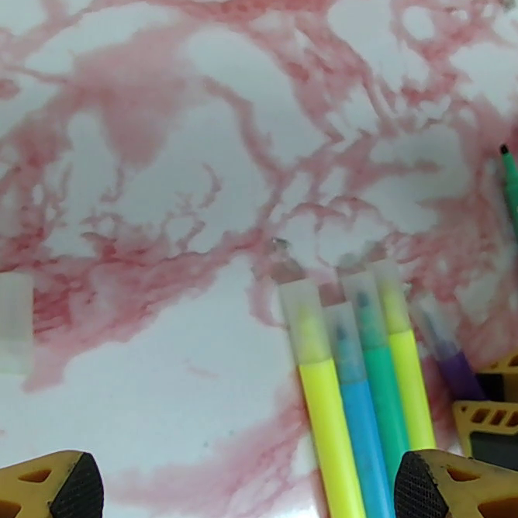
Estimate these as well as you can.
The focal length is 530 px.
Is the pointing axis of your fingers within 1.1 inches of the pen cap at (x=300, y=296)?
Nope
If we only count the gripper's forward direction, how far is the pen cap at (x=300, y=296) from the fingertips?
12.3 centimeters
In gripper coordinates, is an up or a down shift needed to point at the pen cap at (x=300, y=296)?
Down
